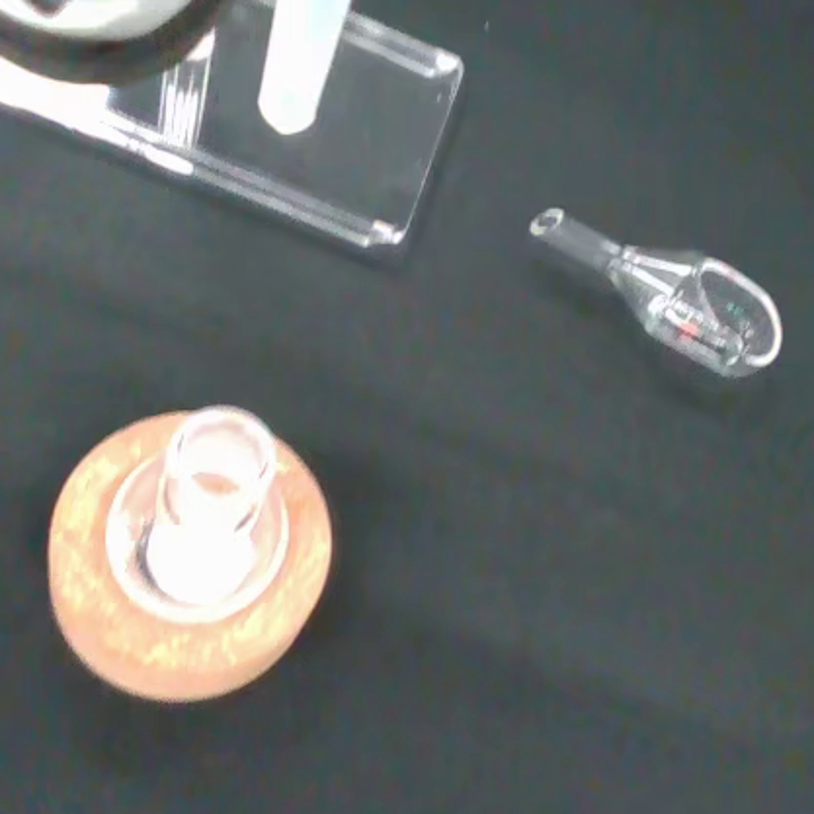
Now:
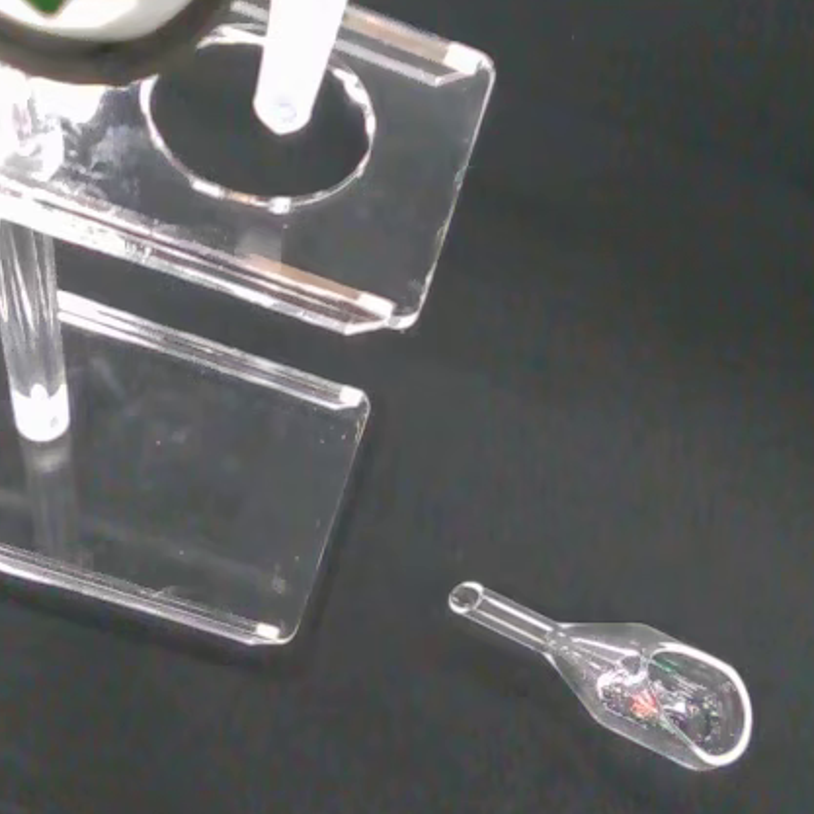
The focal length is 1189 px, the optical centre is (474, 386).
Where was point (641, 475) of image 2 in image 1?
[688, 158]
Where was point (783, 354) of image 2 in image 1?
[809, 79]
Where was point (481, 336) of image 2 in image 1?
[551, 35]
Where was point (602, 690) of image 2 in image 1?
[656, 305]
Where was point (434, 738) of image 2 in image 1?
[517, 330]
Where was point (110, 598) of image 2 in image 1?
[247, 195]
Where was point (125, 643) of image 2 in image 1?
[263, 229]
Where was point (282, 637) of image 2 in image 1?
[392, 236]
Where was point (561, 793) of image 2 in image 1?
[621, 382]
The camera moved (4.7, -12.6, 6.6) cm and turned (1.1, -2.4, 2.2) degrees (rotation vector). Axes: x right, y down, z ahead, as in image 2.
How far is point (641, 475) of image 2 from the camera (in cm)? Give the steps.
In image 1: (688, 158)
Lens distortion: small
Without the rotation = (688, 158) rotated by (-1.1, 2.4, -2.2) degrees = (730, 171)
Disparity in y = 171 − 475 = -304 px
Pixels from centre = 171 − 386 = -215 px
Depth = (focal length × move down − pixels from centre × move ahead) / disparity = (1189 × (-12.6) − (-215) × 6.6) / (-304) = (-14981.4 − (-1419)) / (-304) = -13562.4 / (-304) = 44.6 cm
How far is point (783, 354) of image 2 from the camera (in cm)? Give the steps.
In image 1: (809, 79)
Lens distortion: small
Without the rotation = (809, 79) rotated by (-1.1, 2.4, -2.2) degrees = (850, 86)
Disparity in y = 86 − 354 = -268 px
Pixels from centre = 86 − 386 = -300 px
Depth = (focal length × move down − pixels from centre × move ahead) / disparity = (1189 × (-12.6) − (-300) × 6.6) / (-268) = (-14981.4 − (-1980)) / (-268) = -13001.4 / (-268) = 48.5 cm
